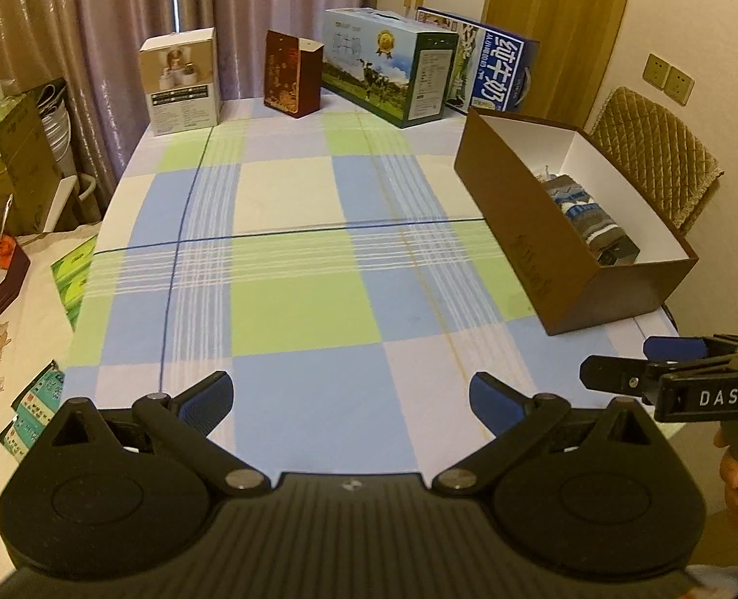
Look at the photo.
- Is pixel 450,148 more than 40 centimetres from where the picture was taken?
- yes
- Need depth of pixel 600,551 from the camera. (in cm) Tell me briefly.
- Looking through the camera, pixel 600,551 is about 3.7 centimetres away.
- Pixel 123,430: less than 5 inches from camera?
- yes
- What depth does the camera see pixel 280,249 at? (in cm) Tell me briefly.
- Seen from the camera, pixel 280,249 lies at a depth of 41.7 centimetres.
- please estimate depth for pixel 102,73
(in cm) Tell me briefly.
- Pixel 102,73 has a depth from the camera of 97.0 centimetres.
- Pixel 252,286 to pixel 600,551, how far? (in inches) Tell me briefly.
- Pixel 252,286 and pixel 600,551 are 15.0 inches apart.
